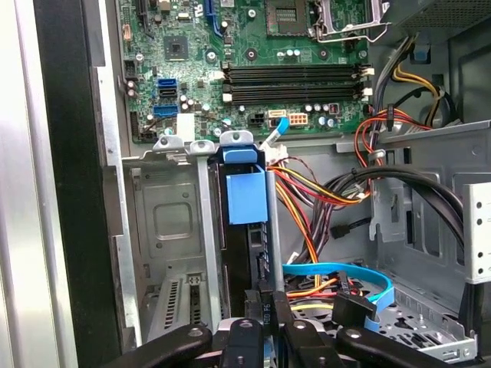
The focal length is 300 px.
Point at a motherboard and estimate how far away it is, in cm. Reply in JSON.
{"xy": [213, 67], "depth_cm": 29.3}
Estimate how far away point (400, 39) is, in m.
0.319
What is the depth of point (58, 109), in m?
0.129
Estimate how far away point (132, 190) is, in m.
0.294
